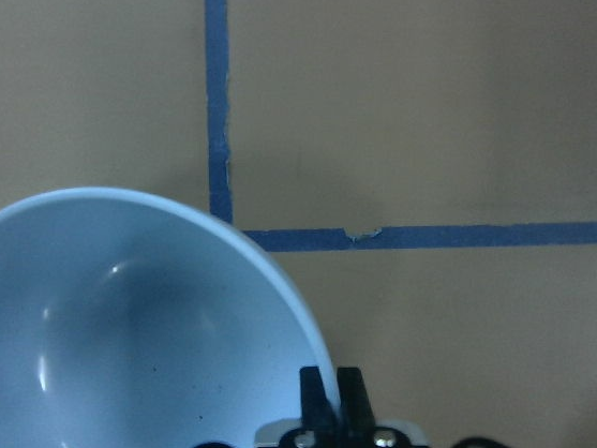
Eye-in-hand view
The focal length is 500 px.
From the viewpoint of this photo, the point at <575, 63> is 22 centimetres away.
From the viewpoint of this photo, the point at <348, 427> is 12 centimetres away.
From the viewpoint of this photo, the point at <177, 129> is 21 centimetres away.
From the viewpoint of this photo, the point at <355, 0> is 21 centimetres away.
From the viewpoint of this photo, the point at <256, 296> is 20 centimetres away.
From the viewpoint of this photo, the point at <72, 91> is 21 centimetres away.
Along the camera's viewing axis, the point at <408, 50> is 21 centimetres out.
